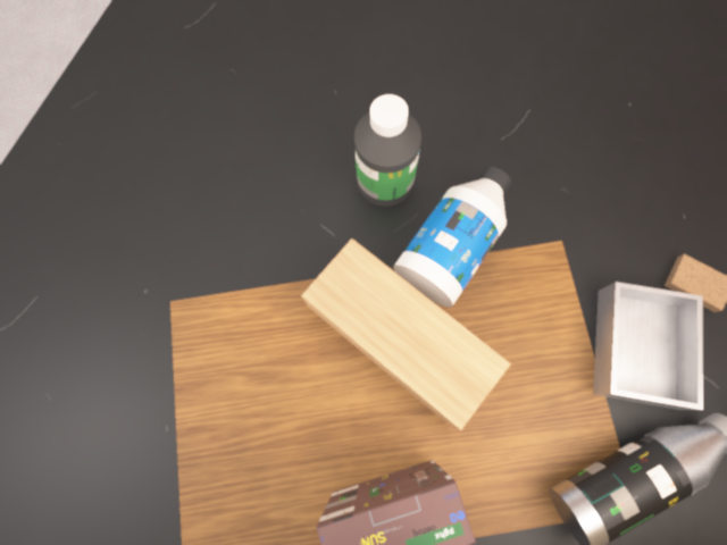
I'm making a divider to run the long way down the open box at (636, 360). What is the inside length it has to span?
about 0.090 m
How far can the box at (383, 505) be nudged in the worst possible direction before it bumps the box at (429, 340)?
about 0.032 m
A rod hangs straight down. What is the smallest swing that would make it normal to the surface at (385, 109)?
about 0°
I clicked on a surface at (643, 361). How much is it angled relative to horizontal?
about 0°
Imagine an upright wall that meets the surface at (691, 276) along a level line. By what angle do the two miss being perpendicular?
about 0°
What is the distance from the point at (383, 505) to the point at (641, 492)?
about 0.211 m
